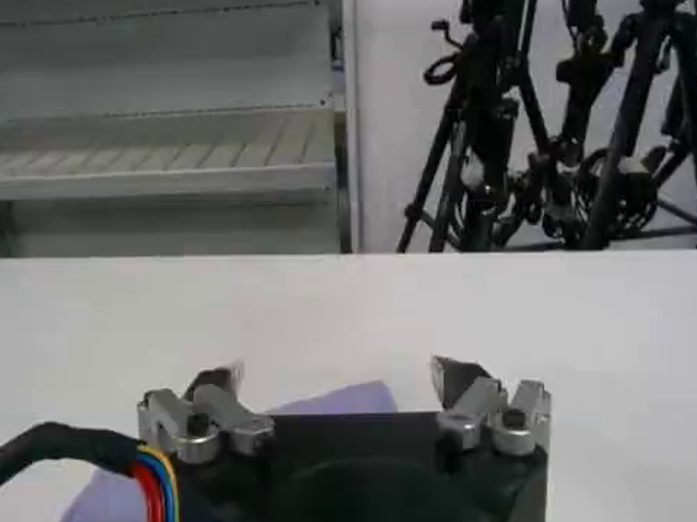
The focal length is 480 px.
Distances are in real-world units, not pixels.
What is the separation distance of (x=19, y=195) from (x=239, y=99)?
1.617 feet

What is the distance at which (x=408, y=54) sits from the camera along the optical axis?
103.5cm

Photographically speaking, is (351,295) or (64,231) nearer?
(351,295)

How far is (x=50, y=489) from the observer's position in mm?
222

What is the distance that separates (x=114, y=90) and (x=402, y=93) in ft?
2.15

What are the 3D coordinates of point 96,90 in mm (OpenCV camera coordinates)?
(-579, -390, 1084)

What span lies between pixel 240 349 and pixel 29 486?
5.09 inches

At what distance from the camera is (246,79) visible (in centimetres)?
106.0

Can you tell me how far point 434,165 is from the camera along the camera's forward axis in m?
1.07

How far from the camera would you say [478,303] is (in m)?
0.34

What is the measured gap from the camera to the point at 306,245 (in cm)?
120.6

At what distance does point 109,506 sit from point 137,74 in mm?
1067

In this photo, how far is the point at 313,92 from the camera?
3.502 ft

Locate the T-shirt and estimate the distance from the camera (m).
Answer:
(331, 396), 0.266 m

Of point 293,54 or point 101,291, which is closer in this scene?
point 101,291

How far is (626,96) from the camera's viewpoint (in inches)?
33.11

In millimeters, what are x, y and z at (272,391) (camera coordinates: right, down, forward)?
(-43, 75, 272)

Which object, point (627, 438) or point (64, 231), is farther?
point (64, 231)
